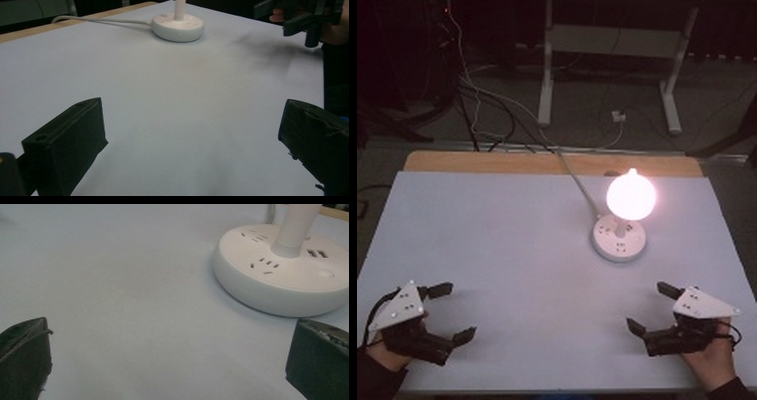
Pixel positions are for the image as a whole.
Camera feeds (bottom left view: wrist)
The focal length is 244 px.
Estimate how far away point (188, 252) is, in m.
0.270
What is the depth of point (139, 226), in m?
0.316
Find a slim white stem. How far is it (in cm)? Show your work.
Location: (300, 215)
Edges: (287, 208), (314, 221)
Span in pixels = sqrt((314 - 287)**2 + (221 - 208)**2) = 30 px
Physical span ~ 2.2 cm
Distance = focal length * physical span / span in pixels = 244 * 2.2 / 30 = 17.9 cm
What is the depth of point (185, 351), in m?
0.174
